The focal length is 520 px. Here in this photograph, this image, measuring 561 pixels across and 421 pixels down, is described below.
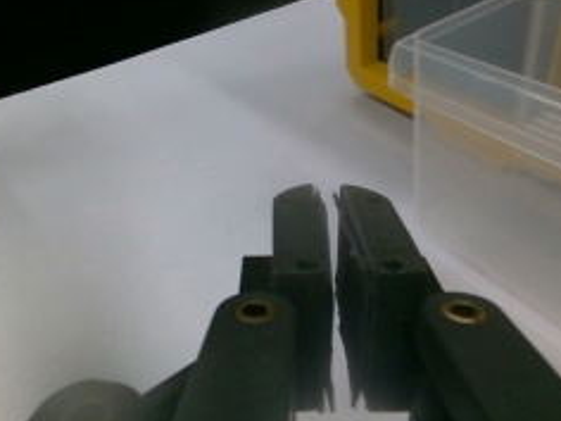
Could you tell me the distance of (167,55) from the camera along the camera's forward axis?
1.453 ft

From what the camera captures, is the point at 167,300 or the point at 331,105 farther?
the point at 331,105

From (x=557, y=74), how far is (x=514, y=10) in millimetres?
48

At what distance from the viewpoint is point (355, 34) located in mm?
320

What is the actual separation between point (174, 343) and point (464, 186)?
0.13 metres

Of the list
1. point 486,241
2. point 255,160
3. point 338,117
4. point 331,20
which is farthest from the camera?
point 331,20

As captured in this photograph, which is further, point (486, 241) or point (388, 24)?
point (388, 24)

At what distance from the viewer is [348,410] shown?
0.588 ft

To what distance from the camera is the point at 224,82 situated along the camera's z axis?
0.39 metres

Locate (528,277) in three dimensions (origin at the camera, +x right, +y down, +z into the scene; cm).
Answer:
(10.2, 2.7, 21.3)

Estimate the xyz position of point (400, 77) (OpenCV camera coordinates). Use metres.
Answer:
(0.041, -0.045, 0.174)

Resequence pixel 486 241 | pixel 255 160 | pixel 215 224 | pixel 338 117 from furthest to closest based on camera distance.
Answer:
pixel 338 117 → pixel 255 160 → pixel 215 224 → pixel 486 241

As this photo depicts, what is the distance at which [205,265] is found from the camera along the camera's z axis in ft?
0.79

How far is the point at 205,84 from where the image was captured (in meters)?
0.39

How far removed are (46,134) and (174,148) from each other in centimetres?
10.2

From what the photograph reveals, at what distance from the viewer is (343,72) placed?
1.251ft

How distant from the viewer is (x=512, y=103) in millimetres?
136

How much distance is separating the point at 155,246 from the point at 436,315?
0.666 ft

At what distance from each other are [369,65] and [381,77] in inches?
0.61

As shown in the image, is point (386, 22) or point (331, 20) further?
point (331, 20)

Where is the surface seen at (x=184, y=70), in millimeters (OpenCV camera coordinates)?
(-78, -114, 415)

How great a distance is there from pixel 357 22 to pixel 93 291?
21.6 centimetres

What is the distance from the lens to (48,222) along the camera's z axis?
0.28 metres
